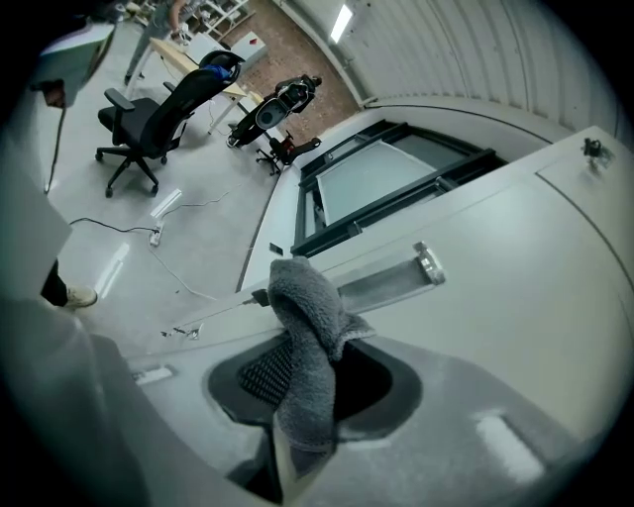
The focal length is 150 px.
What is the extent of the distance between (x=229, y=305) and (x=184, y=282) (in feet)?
3.15

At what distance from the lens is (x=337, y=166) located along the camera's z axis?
241.3cm

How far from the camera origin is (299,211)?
2.15 m

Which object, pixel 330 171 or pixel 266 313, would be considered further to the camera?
pixel 330 171

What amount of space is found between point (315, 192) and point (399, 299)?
280.5 centimetres

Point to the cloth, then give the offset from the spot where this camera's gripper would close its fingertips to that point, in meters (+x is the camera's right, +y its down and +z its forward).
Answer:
[305, 327], offset (0.000, -0.009, -0.023)

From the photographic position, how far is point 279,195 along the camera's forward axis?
2.04m

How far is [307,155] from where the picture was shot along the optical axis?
3.02 meters

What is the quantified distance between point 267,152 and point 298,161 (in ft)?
2.37

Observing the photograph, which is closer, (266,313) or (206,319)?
(266,313)

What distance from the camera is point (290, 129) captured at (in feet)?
10.55

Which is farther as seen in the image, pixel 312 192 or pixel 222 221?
pixel 312 192

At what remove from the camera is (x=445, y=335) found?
7.1cm

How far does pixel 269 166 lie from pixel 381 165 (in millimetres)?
2204

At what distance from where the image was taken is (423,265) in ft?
0.34

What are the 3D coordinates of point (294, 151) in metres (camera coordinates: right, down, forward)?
(-0.460, -2.019, 2.583)

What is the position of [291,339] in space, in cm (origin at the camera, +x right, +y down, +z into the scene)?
(-1.6, 5.2, 8.3)

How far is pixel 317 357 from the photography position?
0.07 m
